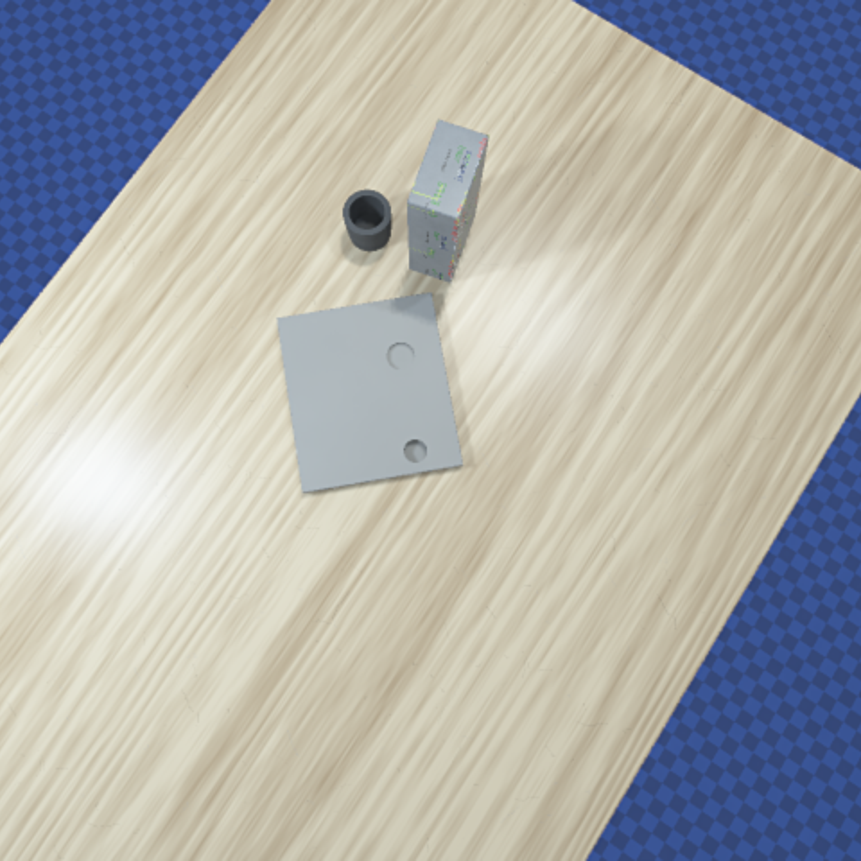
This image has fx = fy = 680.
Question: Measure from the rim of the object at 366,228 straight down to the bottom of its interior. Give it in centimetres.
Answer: 3.1

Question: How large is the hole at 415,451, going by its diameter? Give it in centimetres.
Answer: 1.9

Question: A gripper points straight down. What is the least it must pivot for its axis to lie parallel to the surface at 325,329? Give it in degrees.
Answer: 90

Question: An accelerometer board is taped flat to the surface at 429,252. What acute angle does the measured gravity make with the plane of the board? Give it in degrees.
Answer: 0

